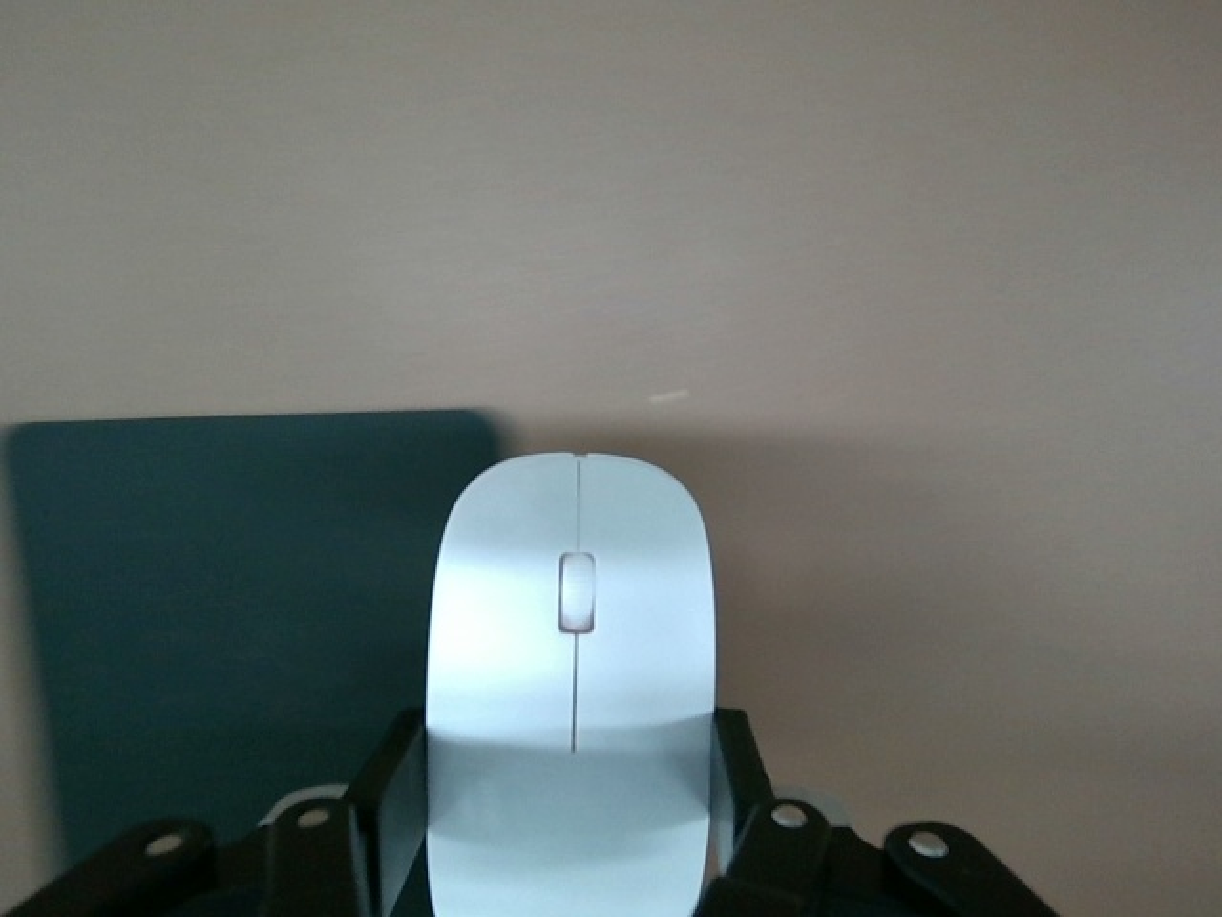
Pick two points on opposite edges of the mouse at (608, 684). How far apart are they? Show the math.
True span ≈ 5.7 cm
Edges: (426, 684), (715, 684)
Span in pixels = 715 - 426 = 289 px
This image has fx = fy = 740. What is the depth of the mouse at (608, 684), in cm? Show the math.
Distance from the camera = focal length × true span / span in pixels = 740 × 5.7 / 289 = 14.6 cm
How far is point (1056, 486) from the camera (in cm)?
24.6
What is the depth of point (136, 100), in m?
0.221
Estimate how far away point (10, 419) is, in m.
0.233
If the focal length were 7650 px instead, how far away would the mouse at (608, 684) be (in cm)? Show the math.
Distance from the camera = focal length × true span / span in pixels = 7650 × 5.7 / 289 = 150.9 cm
